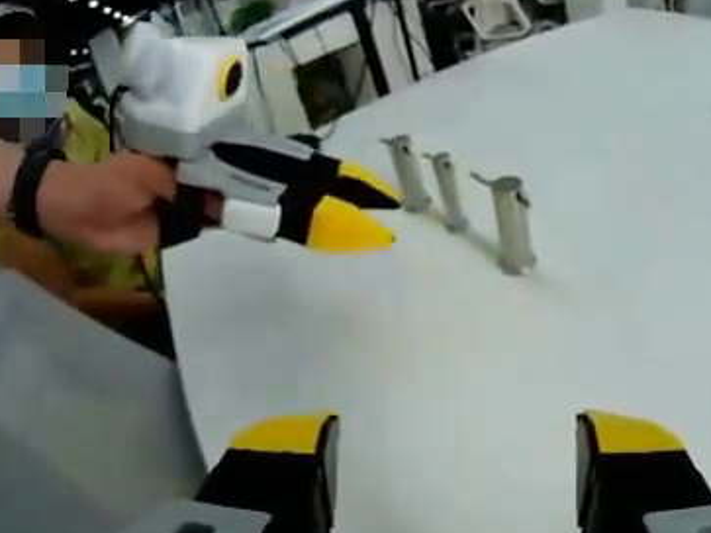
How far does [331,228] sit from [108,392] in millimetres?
199

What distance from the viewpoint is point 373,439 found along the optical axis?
20.9cm

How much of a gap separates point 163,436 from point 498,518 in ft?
0.733

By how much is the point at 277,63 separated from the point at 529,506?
6.698ft

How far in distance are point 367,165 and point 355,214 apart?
0.231 meters

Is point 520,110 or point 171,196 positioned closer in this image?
point 171,196

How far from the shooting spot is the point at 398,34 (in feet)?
6.240

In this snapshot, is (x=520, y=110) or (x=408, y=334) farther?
(x=520, y=110)

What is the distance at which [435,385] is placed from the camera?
221 millimetres

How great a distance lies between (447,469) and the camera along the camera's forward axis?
18.1cm

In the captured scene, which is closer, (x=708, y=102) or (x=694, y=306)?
(x=694, y=306)

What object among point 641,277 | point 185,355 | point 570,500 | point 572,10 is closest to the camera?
point 570,500

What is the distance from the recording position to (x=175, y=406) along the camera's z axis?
28.8 cm

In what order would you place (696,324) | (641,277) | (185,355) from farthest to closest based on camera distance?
(185,355), (641,277), (696,324)

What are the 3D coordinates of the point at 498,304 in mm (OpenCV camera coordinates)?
(88, 25, 246)

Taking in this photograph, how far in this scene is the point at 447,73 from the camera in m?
0.631

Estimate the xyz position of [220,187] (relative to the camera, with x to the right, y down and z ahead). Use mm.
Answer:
(-78, -43, 223)

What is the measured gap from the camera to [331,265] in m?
0.336

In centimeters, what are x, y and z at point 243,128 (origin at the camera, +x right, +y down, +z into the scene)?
(-8.2, -9.5, 27.7)

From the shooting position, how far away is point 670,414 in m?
0.149

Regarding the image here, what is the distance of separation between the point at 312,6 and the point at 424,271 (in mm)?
565

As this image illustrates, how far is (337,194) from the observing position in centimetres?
26.9

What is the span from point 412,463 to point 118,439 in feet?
0.609
